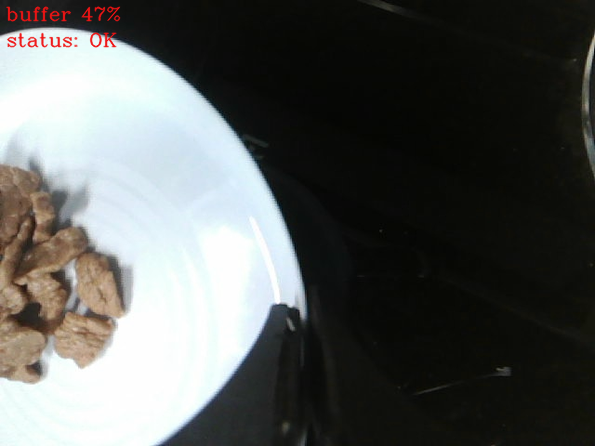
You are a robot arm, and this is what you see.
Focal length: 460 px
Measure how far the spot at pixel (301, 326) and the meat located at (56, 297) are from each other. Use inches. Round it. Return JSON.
{"result_in": 3}
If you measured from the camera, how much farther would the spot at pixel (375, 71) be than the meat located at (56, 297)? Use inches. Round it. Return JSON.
{"result_in": 2}
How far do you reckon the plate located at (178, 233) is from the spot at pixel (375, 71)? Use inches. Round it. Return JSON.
{"result_in": 5}
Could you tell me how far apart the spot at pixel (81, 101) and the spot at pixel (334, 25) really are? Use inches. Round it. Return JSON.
{"result_in": 5}
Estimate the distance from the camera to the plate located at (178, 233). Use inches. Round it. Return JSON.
{"result_in": 5}
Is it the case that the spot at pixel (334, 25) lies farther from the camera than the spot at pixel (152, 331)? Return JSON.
{"result": true}
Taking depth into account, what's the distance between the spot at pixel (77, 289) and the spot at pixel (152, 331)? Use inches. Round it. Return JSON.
{"result_in": 1}
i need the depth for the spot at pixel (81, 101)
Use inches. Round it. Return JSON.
{"result_in": 5}
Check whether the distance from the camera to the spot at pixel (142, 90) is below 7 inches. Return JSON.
{"result": true}
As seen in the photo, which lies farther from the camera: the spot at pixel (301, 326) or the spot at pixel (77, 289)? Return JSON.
{"result": "spot at pixel (77, 289)"}
